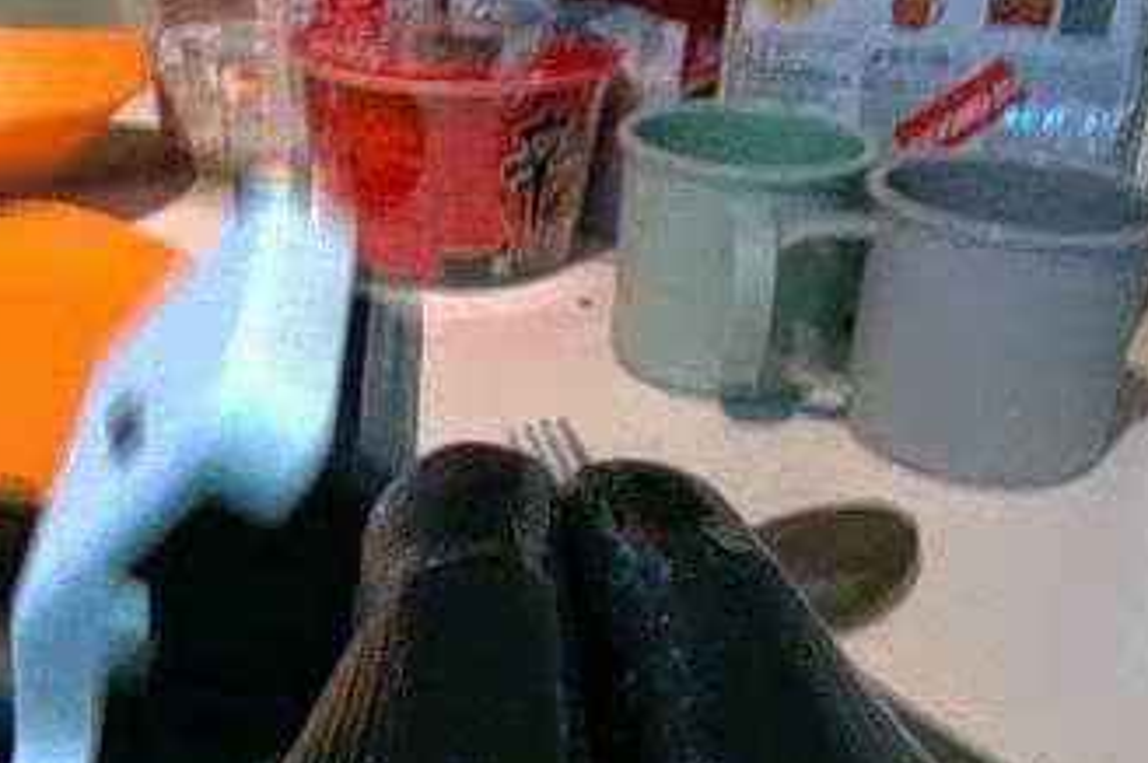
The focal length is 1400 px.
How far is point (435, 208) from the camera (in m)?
0.528
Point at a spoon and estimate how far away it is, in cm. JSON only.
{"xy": [852, 554], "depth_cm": 35.7}
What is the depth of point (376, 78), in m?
0.514
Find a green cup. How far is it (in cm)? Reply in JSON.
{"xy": [736, 260], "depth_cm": 40.9}
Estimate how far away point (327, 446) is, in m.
0.139
